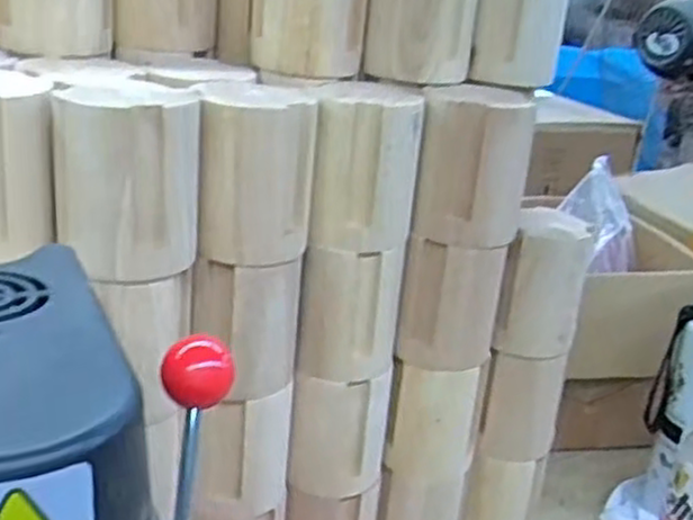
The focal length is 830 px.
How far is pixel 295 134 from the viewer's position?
503 millimetres

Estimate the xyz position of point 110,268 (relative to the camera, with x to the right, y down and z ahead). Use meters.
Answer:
(-0.132, 0.005, 0.466)

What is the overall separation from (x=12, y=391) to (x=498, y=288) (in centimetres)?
43.2

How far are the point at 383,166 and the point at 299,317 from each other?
0.396ft

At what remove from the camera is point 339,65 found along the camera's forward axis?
1.920 ft

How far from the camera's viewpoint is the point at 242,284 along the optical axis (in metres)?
0.520

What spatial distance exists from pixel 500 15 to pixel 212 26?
0.704ft

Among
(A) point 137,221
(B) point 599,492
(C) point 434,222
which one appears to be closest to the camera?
(A) point 137,221

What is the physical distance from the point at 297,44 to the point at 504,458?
0.367m

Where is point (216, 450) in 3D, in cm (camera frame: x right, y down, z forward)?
(-8.9, 13.1, 57.1)

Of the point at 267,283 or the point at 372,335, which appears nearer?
the point at 267,283

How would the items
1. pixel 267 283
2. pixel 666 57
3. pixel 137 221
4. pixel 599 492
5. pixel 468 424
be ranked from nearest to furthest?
pixel 137 221
pixel 267 283
pixel 468 424
pixel 599 492
pixel 666 57

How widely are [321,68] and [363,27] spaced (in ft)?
0.161

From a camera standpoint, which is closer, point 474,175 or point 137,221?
point 137,221

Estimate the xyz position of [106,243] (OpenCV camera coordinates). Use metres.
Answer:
(-0.133, -0.009, 0.462)

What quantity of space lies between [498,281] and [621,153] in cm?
79.9

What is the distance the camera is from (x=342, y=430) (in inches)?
23.62

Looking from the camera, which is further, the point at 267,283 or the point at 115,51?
the point at 115,51

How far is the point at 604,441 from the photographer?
0.865m

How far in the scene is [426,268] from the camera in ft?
1.933

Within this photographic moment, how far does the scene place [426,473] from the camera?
2.124ft

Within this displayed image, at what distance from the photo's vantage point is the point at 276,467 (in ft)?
1.991

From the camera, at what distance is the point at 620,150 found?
51.84 inches
